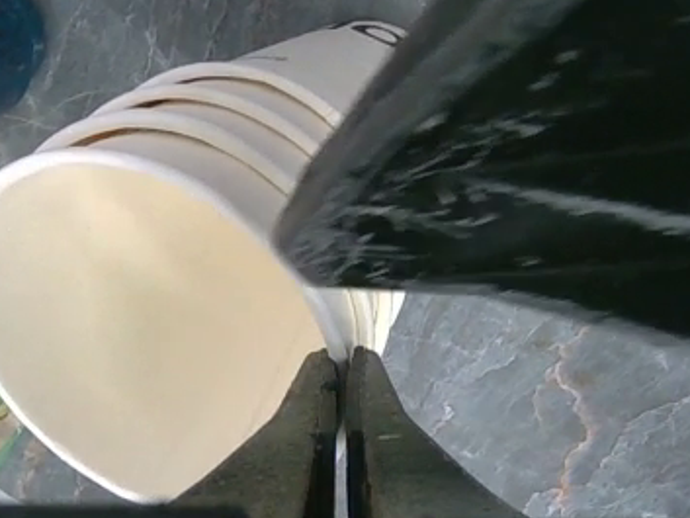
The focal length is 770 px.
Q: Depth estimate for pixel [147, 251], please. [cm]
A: Approx. 19.0 cm
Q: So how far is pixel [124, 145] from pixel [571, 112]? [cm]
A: Approx. 9.4 cm
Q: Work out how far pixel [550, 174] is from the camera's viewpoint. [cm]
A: Approx. 7.6 cm
